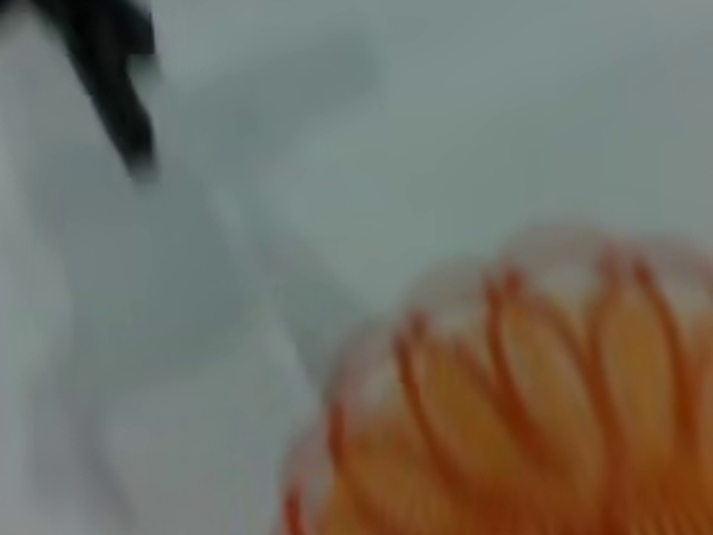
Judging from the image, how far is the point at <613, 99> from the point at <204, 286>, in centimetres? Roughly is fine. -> About 15 centimetres apart.
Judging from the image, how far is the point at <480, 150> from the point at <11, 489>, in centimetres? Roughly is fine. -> About 18 centimetres apart.
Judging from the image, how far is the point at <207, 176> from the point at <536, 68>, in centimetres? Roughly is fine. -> About 12 centimetres apart.
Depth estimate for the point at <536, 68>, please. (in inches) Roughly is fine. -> Around 21 inches.
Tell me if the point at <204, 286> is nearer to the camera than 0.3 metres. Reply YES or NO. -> NO
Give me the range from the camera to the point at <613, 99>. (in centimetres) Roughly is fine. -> Approximately 51 centimetres.
